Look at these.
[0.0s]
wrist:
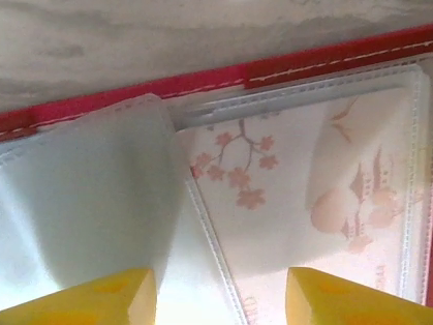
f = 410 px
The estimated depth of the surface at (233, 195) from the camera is ninety-one millimetres.
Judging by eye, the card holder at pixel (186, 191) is eighty-eight millimetres from the camera.
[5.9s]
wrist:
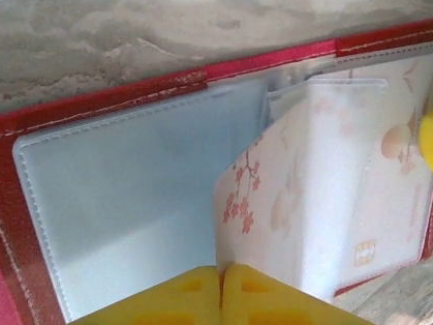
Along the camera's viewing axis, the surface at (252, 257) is one hundred eleven millimetres out.
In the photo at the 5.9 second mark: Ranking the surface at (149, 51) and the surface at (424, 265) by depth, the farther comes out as the surface at (424, 265).
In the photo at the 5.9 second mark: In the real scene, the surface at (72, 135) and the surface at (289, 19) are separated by sixty-five millimetres, point to point.
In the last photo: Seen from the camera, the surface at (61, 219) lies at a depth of one hundred four millimetres.
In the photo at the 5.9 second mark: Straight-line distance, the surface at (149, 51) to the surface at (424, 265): one hundred eighty-two millimetres.
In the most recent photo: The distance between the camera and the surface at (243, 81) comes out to one hundred ten millimetres.
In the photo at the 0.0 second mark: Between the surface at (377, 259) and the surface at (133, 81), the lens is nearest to the surface at (133, 81).
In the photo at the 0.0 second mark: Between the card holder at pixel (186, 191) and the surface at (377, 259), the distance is fifty-seven millimetres.
